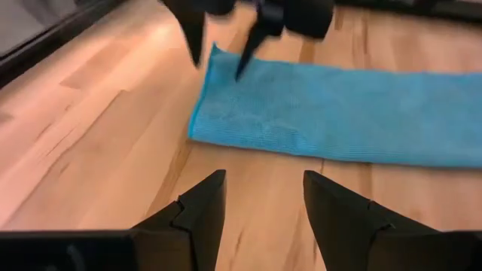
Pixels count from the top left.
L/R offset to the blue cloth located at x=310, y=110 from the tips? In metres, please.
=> right: 0.063
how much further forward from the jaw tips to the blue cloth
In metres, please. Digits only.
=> 0.164
